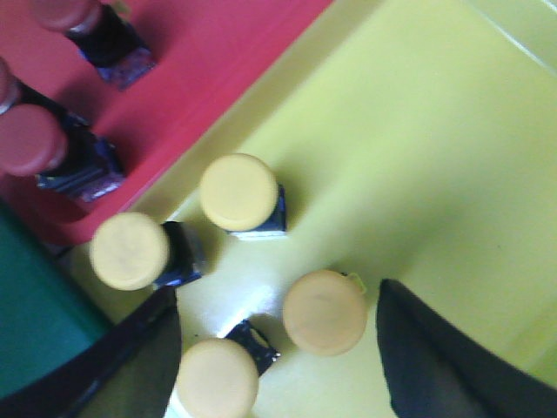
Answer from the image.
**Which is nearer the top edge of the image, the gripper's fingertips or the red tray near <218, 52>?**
the red tray near <218, 52>

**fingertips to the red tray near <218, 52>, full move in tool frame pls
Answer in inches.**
left 1.8 in, up 2.4 in and forward 8.6 in

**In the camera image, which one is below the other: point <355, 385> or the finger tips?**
point <355, 385>

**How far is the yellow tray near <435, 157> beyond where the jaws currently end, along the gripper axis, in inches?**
6.6 in

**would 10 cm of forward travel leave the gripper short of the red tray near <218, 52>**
yes

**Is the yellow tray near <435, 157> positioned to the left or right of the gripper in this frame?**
right

